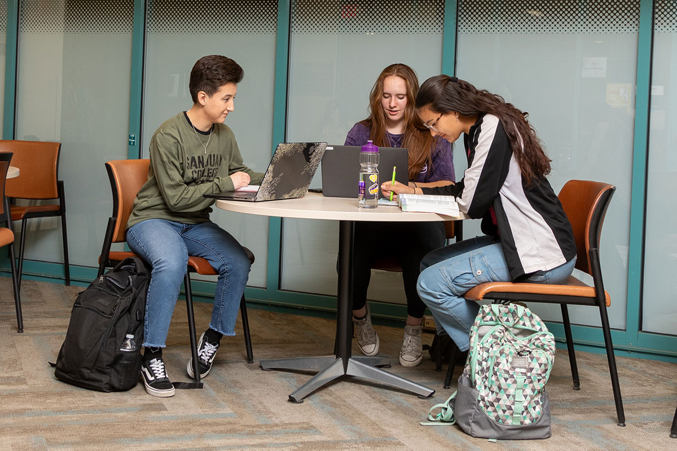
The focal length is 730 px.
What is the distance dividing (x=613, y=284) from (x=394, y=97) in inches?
57.2

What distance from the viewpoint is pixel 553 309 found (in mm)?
3648

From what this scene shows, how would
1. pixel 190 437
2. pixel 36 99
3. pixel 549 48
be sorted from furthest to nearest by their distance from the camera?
pixel 36 99, pixel 549 48, pixel 190 437

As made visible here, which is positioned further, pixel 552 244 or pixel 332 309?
pixel 332 309

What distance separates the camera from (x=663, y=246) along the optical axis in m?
3.45

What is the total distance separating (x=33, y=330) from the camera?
3.46 metres

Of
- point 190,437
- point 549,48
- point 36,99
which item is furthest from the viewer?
point 36,99

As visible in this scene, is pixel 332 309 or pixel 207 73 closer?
pixel 207 73

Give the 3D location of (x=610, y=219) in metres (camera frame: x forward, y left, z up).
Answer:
(3.54, -1.32, 0.03)

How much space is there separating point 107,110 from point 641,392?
11.1 feet

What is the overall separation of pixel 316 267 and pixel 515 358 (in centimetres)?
198

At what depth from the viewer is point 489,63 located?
12.1ft

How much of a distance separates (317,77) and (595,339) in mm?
2008

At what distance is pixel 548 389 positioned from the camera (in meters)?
2.88

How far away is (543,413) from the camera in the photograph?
2348mm

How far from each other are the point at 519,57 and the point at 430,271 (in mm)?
1555

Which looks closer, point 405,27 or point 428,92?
point 428,92

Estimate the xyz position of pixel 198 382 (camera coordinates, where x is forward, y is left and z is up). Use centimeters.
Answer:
(277, 53, -60)

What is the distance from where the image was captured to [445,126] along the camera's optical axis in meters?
2.59

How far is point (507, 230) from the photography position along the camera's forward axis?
8.14 ft

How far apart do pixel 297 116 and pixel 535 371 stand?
227 cm

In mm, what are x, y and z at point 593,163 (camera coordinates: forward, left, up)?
(3553, -1247, 302)

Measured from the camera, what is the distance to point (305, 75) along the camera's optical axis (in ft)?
13.4
